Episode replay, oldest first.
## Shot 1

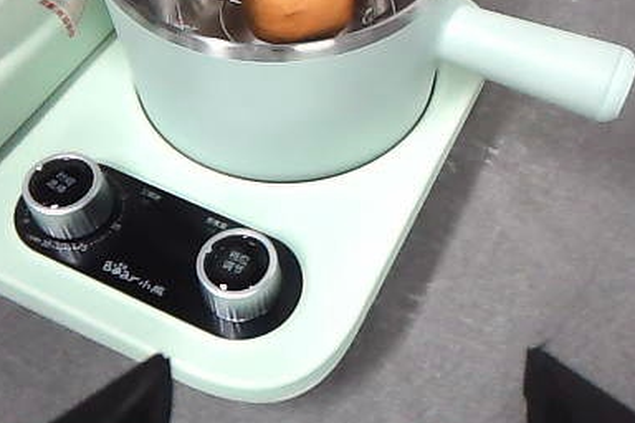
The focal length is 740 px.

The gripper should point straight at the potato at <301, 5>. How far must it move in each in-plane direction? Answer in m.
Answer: left: 0.020 m; up: 0.034 m
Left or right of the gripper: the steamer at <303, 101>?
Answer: left
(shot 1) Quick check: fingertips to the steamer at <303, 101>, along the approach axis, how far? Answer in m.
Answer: about 0.190 m
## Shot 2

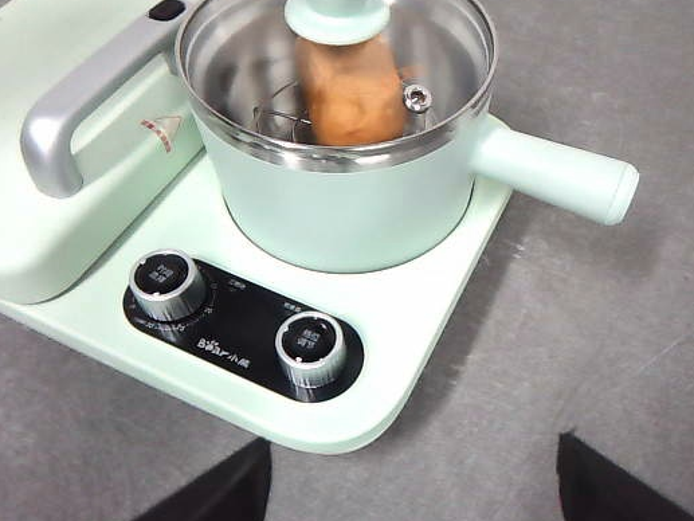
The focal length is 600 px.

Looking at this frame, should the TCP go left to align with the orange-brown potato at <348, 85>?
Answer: yes
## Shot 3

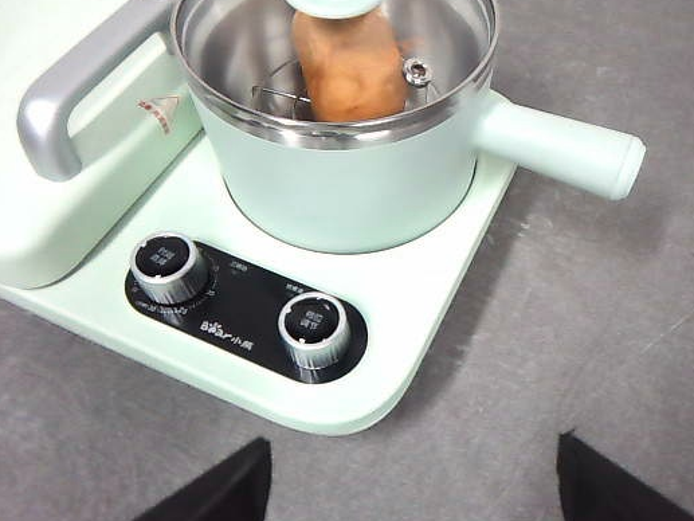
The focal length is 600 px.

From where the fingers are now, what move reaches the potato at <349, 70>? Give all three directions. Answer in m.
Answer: left: 0.032 m; up: 0.074 m; forward: 0.215 m
